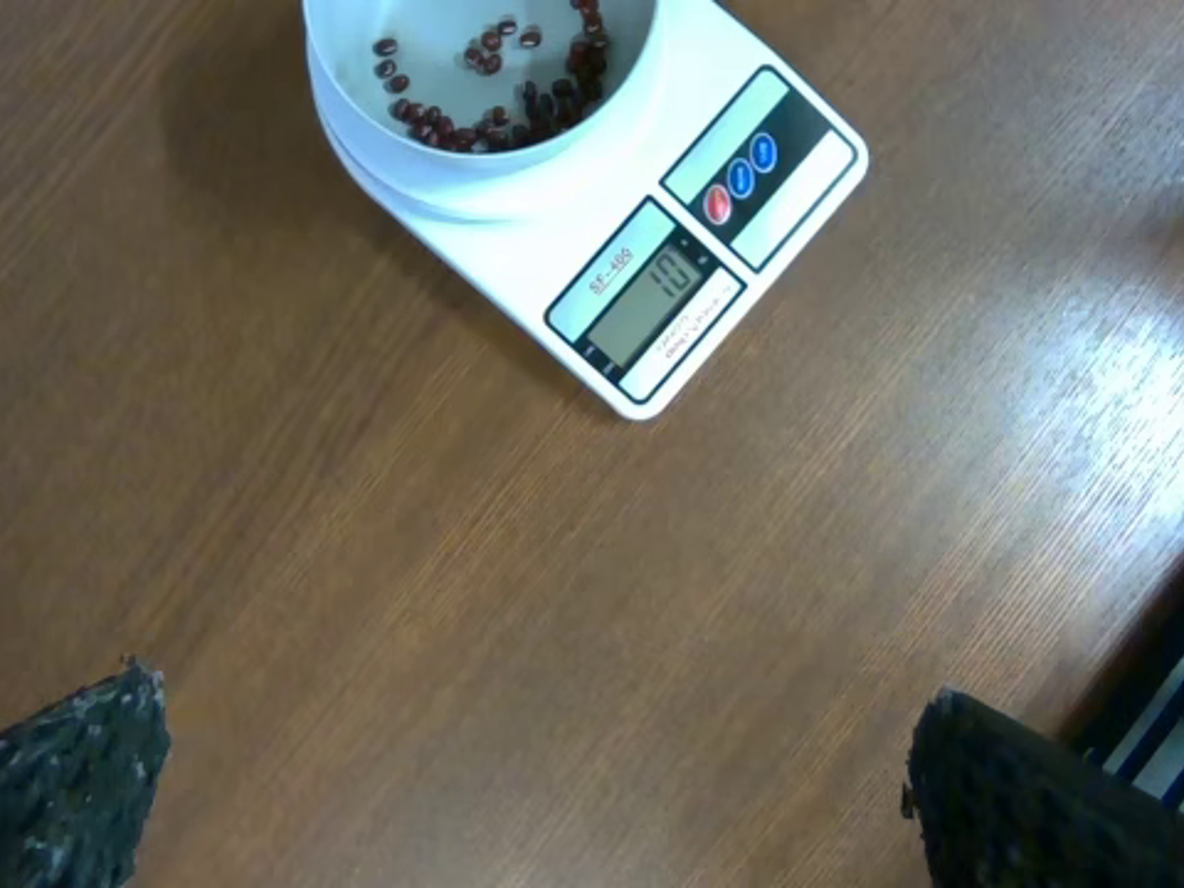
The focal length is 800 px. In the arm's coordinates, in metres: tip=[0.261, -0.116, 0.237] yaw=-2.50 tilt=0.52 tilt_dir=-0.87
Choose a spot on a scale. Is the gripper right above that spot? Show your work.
Scale: at (625, 242)
Going straight down, the gripper lands at: (569, 562)
Offset right in the image ≈ 0.023 m
Offset up in the image ≈ 0.130 m
Image right, in the arm's axes = (cos(yaw), sin(yaw)) = (cos(-2.50), sin(-2.50)) = (-0.801, -0.598)
Image up, in the arm's axes = (-sin(yaw), cos(yaw)) = (0.598, -0.801)
Move = offset right × image right + offset up × image up = 0.023 × (-0.801, -0.598) + 0.130 × (0.598, -0.801) = (0.059, -0.118) m
Target = tip + move = (0.261, -0.116) + (0.059, -0.118) = (0.320, -0.234) m
Length of the move = √(0.059² + (-0.118)²) = 0.132 m
Lined up (within 0.02 m)? 0.132 ≥ 0.02, so no
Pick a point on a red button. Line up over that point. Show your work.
Red button: at (716, 201)
Going straight down, the gripper lands at: (569, 562)
Offset right in the image ≈ 0.059 m
Offset up in the image ≈ 0.149 m
Image right, in the arm's axes = (cos(yaw), sin(yaw)) = (cos(-2.50), sin(-2.50)) = (-0.801, -0.598)
Image up, in the arm's axes = (-sin(yaw), cos(yaw)) = (0.598, -0.801)
Move = offset right × image right + offset up × image up = 0.059 × (-0.801, -0.598) + 0.149 × (0.598, -0.801) = (0.042, -0.155) m
Target = tip + move = (0.261, -0.116) + (0.042, -0.155) = (0.303, -0.271) m
Length of the move = √(0.042² + (-0.155)²) = 0.161 m
Already lined up (within 0.02 m)? 0.161 ≥ 0.02, so no
